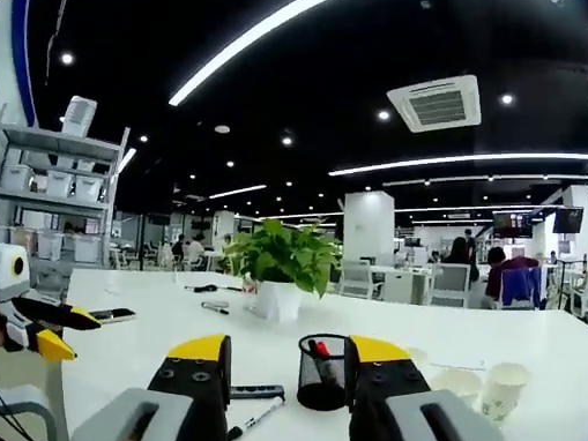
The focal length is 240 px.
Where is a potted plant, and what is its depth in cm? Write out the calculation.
Position in the image: (288, 261)
Edge pixels: (256, 282), (334, 241)
Size in the image = √((334 − 256)² + (282 − 241)²) = 88 px
Actual size ≈ 28.0 cm
Depth = focal length × actual size / size in the image = 240 × 28.0 / 88 = 76.4 cm
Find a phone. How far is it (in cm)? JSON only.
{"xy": [116, 315], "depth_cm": 52.7}
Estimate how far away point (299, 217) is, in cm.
532.5
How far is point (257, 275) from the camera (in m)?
0.754
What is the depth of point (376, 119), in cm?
287.1
